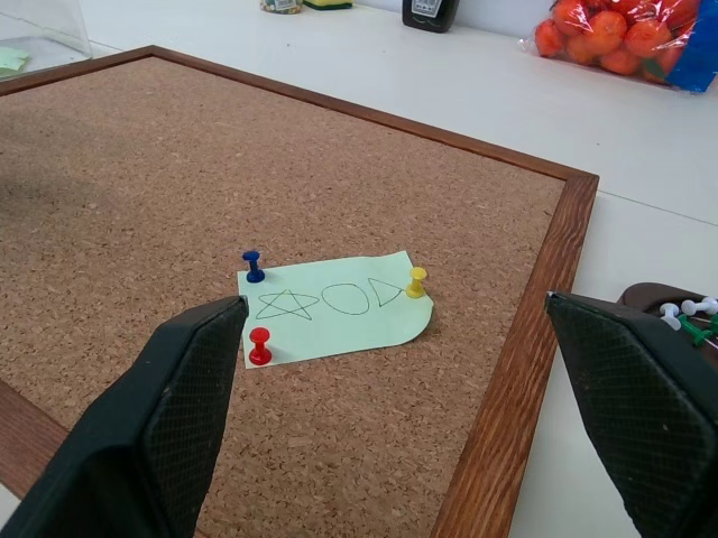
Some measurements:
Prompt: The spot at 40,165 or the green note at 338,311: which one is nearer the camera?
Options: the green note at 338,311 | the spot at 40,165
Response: the green note at 338,311

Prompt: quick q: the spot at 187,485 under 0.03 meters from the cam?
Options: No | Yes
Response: No

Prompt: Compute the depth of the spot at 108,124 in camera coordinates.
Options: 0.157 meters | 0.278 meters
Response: 0.278 meters

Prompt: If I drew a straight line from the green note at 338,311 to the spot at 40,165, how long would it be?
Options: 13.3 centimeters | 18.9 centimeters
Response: 18.9 centimeters

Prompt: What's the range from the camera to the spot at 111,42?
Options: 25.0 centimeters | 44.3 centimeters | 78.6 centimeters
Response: 44.3 centimeters

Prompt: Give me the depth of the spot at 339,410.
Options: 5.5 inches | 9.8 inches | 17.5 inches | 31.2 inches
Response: 5.5 inches

